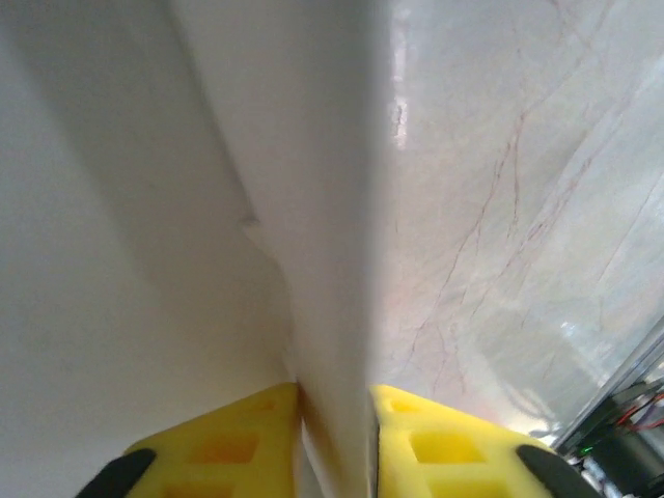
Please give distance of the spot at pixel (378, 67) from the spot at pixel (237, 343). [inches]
3 in

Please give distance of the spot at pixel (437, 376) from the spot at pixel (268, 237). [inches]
5 in

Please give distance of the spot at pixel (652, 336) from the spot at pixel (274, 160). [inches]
14 in

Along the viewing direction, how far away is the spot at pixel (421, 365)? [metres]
Estimated at 0.17 m.

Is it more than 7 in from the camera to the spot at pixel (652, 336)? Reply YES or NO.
YES

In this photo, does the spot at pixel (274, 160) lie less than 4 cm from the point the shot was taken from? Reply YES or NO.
NO

